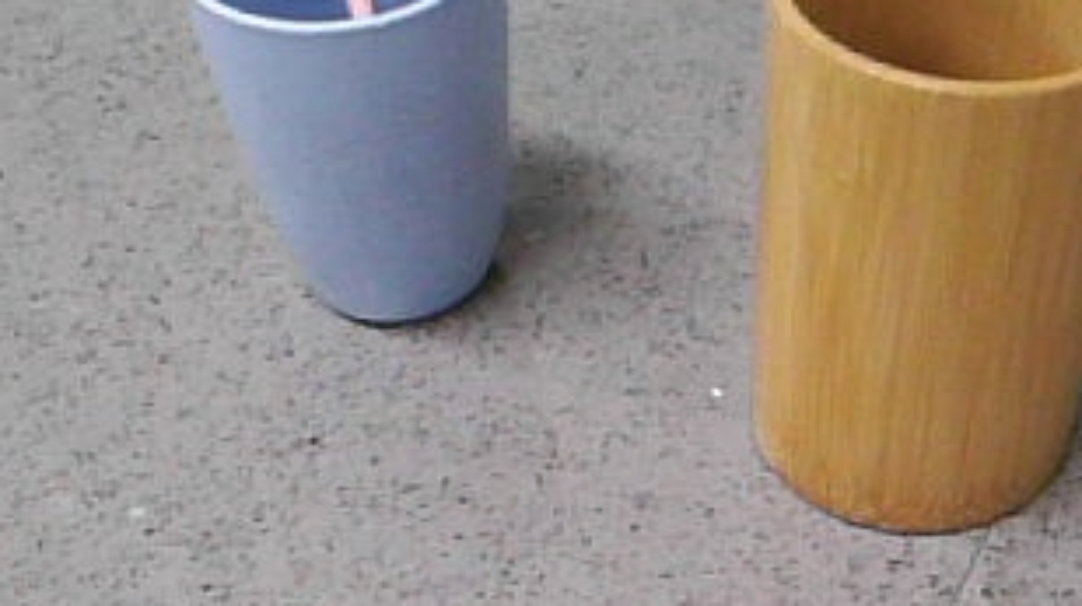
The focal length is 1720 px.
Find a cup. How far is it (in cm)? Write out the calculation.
Pixel: (355, 82)
Edges: (222, 90), (505, 82)
Size in the image = sqrt((505 - 222)^2 + (90 - 82)^2) = 283 px
Actual size: about 6.9 cm
Distance = focal length * actual size / size in the image = 1720 * 6.9 / 283 = 41.9 cm
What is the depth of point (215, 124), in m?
0.537
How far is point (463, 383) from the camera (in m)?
0.456
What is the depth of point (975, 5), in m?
0.388
